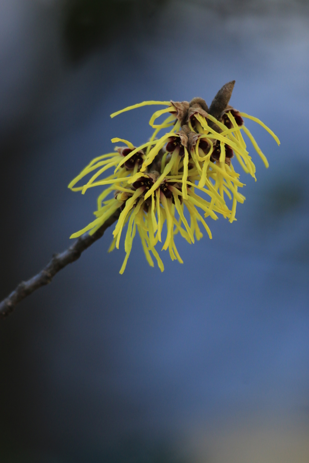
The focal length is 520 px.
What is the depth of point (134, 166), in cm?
13.5
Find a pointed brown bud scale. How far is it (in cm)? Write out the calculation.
Location: (221, 99)
Edge pixels: (212, 115), (232, 80)
Span in pixels = √((232 - 212)² + (115 - 80)²) = 40 px
Actual span ≈ 1.0 cm
Depth = focal length × actual span / span in pixels = 520 × 1.0 / 40 = 13.0 cm
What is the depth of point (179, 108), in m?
0.13
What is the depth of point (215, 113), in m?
0.13
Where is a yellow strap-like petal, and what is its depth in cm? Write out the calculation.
Location: (140, 106)
Edge pixels: (111, 114), (170, 101)
Span in pixels = √((170 - 111)² + (114 - 101)²) = 60 px
Actual span ≈ 1.6 cm
Depth = focal length × actual span / span in pixels = 520 × 1.6 / 60 = 13.9 cm
